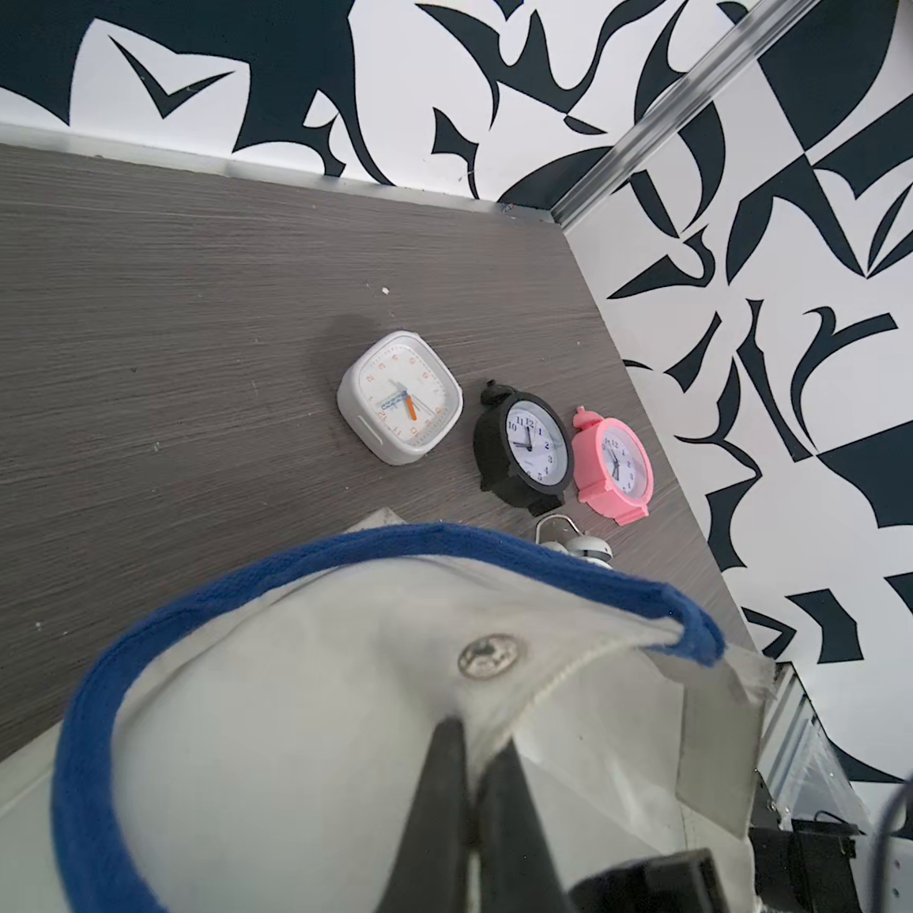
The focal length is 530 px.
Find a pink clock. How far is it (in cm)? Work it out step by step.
Location: (614, 472)
Endpoints: (612, 419), (612, 518)
Size in pixels = 518 - 419 = 99 px
Actual size ≈ 11.1 cm
Distance from the camera = focal length × actual size / size in pixels = 530 × 11.1 / 99 = 59.4 cm
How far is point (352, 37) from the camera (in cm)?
44.2
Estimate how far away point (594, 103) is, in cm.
66.2
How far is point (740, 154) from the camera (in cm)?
69.1
